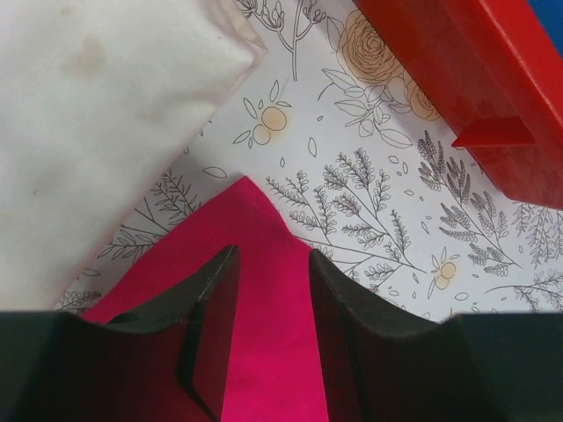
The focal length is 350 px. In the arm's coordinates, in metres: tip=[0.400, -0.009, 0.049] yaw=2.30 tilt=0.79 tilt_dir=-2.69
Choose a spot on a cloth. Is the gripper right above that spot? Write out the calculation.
Cloth: at (274, 380)
Spot straight below the gripper: (257, 242)
Offset right in the image ~ 0.009 m
Offset up in the image ~ -0.078 m
Image right, in the arm's axes = (cos(yaw), sin(yaw)) = (cos(2.30), sin(2.30)) = (-0.666, 0.746)
Image up, in the arm's axes = (-sin(yaw), cos(yaw)) = (-0.746, -0.666)
Move = offset right * image right + offset up * image up = 0.009 * (-0.666, 0.746) + (-0.078) * (-0.746, -0.666) = (0.052, 0.059) m
Target = tip + move = (0.400, -0.009) + (0.052, 0.059) = (0.452, 0.050) m
Length of the move = sqrt(0.052**2 + 0.059**2) = 0.079 m
Lined up (within 0.02 m)? 0.079 >= 0.02, so no
